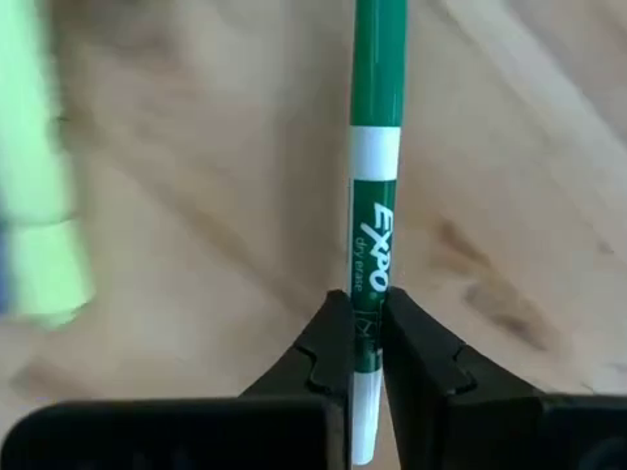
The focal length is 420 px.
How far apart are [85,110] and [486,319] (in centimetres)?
12.7

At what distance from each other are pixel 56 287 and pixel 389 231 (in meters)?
0.089

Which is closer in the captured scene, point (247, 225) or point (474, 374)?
point (474, 374)

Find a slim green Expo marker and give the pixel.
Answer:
(370,196)

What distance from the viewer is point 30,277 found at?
11.4 cm

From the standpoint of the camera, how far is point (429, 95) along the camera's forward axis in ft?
0.349

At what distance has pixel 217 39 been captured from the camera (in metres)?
0.106

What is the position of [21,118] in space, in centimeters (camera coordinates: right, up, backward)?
(-6.8, 2.7, -10.0)

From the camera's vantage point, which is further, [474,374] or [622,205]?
[622,205]

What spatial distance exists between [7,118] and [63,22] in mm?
28

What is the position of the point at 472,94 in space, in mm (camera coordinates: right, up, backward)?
(40, 36, -106)

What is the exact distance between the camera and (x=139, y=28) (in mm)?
107

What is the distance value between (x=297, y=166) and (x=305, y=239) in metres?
0.021

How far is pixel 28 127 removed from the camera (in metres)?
0.101

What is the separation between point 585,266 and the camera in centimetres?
11.7

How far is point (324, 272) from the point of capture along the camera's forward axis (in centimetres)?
12.3

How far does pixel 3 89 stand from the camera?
100mm

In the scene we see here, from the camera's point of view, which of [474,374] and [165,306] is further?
[165,306]
